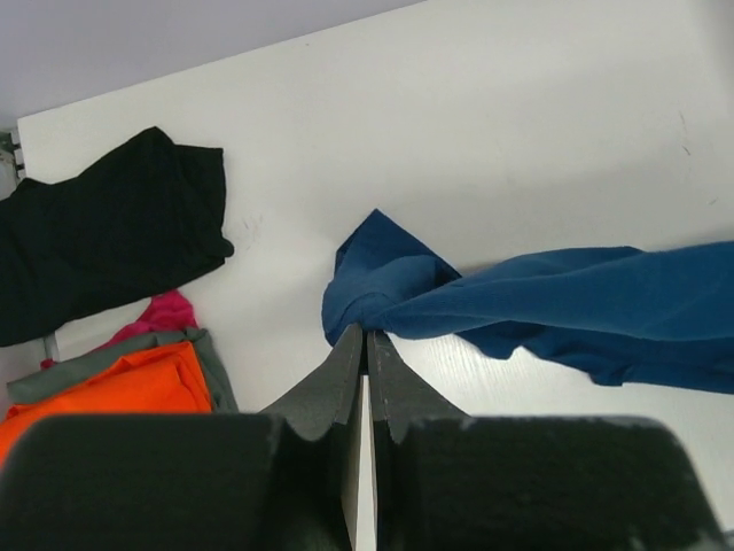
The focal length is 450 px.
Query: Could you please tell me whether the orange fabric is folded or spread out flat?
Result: The orange fabric is folded.
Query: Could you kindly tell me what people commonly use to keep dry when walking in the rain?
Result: People commonly use an umbrella to keep dry when walking in the rain.
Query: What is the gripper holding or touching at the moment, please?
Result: A piece of blue fabric
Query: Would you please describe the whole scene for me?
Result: A gripper is reaching over a white surface and has hold of some blue fabric that stretches off to the right. On the left there is a black piece of fabric, with pink, grey-green and orange fabrics gathered below it.
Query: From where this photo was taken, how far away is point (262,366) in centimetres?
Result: 53.3 cm.
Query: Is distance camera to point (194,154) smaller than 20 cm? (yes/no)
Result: No.
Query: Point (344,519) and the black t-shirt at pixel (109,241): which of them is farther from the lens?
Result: The black t-shirt at pixel (109,241).
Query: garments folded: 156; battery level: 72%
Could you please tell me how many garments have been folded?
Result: 156 garments have been folded.
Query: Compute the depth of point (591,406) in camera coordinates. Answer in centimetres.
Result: 51.0 cm.
